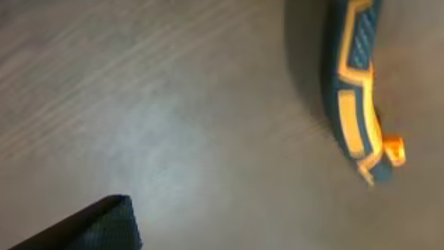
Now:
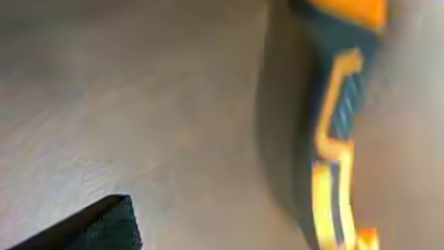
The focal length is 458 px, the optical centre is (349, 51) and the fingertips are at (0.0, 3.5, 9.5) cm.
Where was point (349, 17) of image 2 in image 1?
out of view
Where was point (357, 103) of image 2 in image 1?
[373, 35]
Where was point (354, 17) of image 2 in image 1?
out of view
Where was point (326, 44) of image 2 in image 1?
out of view
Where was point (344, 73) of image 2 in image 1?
[357, 12]
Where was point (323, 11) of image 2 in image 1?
out of view
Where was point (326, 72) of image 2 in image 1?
[341, 13]
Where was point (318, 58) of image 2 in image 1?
out of view
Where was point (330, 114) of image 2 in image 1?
[349, 49]
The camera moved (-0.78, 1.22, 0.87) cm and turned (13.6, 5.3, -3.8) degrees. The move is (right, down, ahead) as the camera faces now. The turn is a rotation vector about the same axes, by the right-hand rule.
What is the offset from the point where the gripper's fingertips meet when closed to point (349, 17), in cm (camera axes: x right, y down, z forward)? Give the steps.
Match in image 1: out of view, so can't triangulate
Depth ≈ 10.0 cm
Right of the camera = (x - centre x) * depth / focal length = (349 - 349) * 10.0 / 458 = 0.0 cm
Down from the camera = (y - centre y) * depth / focal length = (17 - 51) * 10.0 / 458 = -0.7 cm
Offset = (right, down, depth) - fingertips = (0.0, -0.7, 10.0) - (0.0, 3.5, 9.5) = (0.0, -4.2, 0.5) cm
Between the fingers? no
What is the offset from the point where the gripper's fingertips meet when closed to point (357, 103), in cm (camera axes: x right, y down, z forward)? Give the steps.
Match in image 1: (373, 35)
Lens distortion: small
Without the rotation = (373, 35) rotated by (-13.6, -5.3, 3.8) degrees = (328, 145)
Shift in y = 145 - 103 = 42 px
Pixels from centre = 145 - 51 = 94 px
Depth = (focal length * move down - pixels from centre * move ahead) / shift = (458 * 1.22 - 94 * 0.87) / 42 = (558.76 - 81.78) / 42 = 476.98 / 42 = 11.4 cm
Right of the camera = (x - centre x) * depth / focal length = (357 - 349) * 11.4 / 458 = 0.2 cm
Down from the camera = (y - centre y) * depth / focal length = (103 - 51) * 11.4 / 458 = 1.3 cm
Offset = (right, down, depth) - fingertips = (0.2, 1.3, 11.4) - (0.0, 3.5, 9.5) = (0.2, -2.2, 1.9) cm
Between the fingers? no
